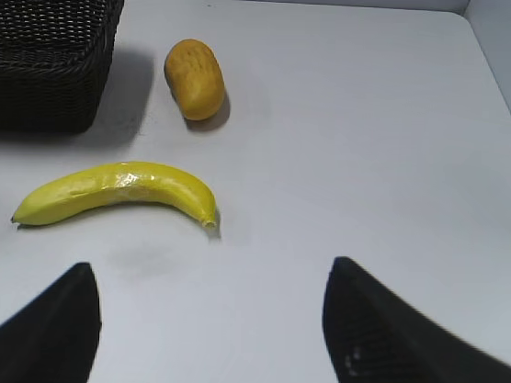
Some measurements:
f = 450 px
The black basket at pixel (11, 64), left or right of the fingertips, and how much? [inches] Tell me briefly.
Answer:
Estimate: 7.3in left.
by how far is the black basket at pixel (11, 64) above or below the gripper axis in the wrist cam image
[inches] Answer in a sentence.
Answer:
Go 0.6in up.
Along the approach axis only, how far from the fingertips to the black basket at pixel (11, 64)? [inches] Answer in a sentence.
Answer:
It's 13.8in.
